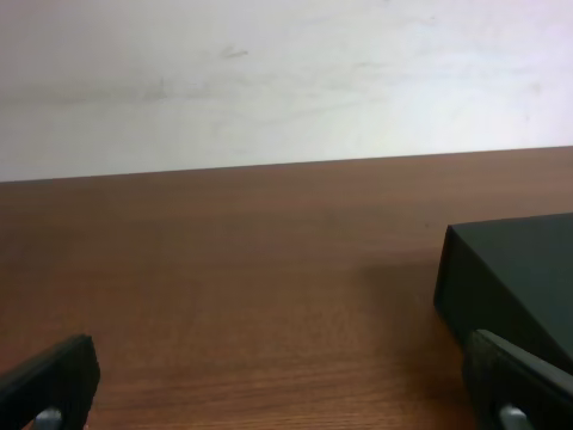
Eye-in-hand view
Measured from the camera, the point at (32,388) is 7.1 centimetres away.
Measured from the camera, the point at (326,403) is 26.8 centimetres away.
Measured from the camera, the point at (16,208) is 53.9 centimetres away.
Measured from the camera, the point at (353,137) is 61.6 centimetres away.
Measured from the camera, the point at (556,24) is 54.6 centimetres away.
